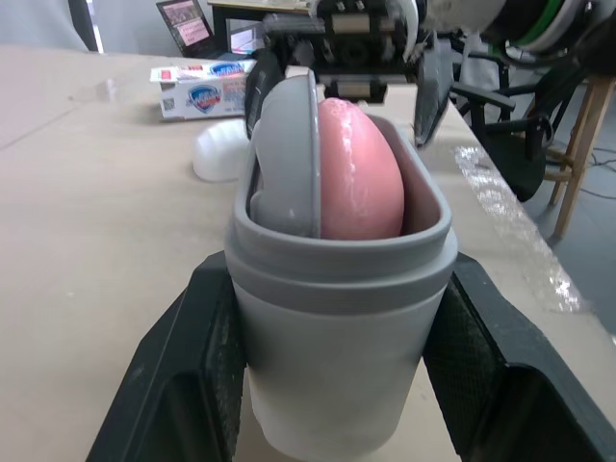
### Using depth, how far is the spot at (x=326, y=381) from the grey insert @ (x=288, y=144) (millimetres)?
Somewhere around 45mm.

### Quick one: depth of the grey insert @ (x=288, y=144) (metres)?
I'd say 0.068m.

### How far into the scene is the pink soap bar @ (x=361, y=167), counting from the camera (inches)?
2.8in from the camera.

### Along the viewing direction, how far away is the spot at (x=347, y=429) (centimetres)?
8.3cm or so.

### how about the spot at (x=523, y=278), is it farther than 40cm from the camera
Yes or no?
No

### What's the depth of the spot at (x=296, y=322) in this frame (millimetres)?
Its depth is about 64mm.

